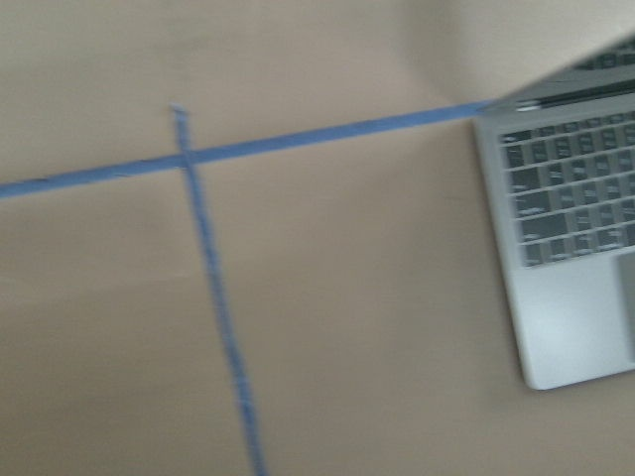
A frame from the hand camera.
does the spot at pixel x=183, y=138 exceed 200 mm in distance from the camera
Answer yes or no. Yes.
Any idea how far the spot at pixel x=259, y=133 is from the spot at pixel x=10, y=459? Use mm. 295 mm.
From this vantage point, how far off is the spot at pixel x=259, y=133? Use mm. 336 mm.
